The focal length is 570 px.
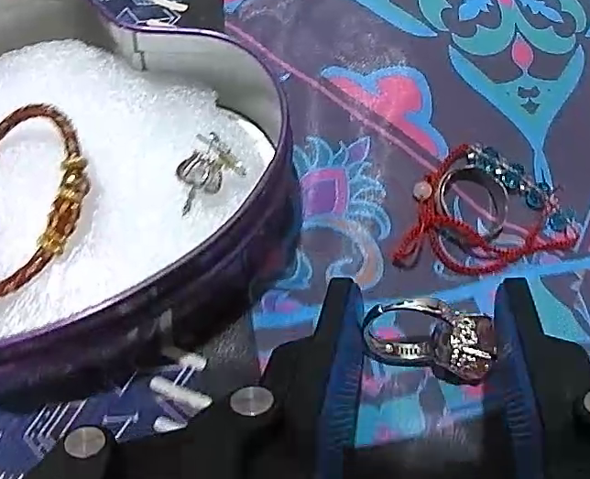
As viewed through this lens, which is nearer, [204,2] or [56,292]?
[56,292]

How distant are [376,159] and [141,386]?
0.087 m

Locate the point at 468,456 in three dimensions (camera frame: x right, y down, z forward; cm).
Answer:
(3.7, 5.1, 11.9)

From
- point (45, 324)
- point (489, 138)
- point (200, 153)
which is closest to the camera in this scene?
point (45, 324)

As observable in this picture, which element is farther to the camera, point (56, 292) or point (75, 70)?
point (75, 70)

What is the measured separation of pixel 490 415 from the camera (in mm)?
124

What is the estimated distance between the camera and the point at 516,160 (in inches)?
6.27

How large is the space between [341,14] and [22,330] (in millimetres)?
127

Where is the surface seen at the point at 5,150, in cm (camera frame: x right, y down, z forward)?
(-7.1, -1.8, 12.2)

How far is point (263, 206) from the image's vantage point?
0.394 ft

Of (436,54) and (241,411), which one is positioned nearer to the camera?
(241,411)

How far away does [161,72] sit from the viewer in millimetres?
141

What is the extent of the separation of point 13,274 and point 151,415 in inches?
1.66

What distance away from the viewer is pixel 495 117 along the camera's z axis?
0.160 meters

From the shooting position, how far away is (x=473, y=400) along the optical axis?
0.126 metres

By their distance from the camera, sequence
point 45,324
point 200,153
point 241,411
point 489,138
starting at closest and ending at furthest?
point 241,411, point 45,324, point 200,153, point 489,138

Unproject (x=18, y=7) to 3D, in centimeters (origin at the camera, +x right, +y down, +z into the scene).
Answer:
(-8.0, -5.9, 13.4)

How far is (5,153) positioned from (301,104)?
8.3 centimetres

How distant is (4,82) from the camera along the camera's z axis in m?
0.134

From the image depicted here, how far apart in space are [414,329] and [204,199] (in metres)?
0.059

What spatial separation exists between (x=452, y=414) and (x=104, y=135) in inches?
4.09

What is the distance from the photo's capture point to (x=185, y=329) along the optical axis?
0.424ft

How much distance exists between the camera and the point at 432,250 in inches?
5.79
